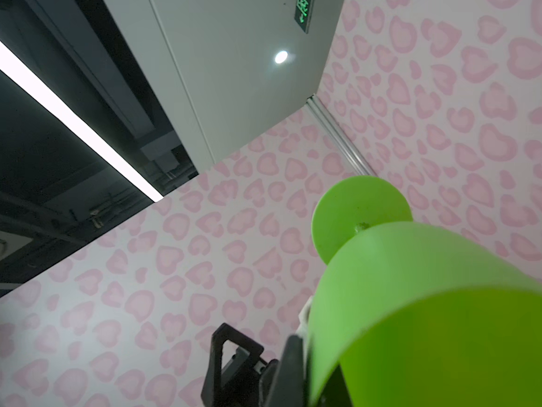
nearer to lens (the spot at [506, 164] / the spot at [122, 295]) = spot at [506, 164]
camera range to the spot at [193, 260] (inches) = 35.3
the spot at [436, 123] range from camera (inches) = 24.2
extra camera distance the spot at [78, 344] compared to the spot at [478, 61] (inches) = 14.7
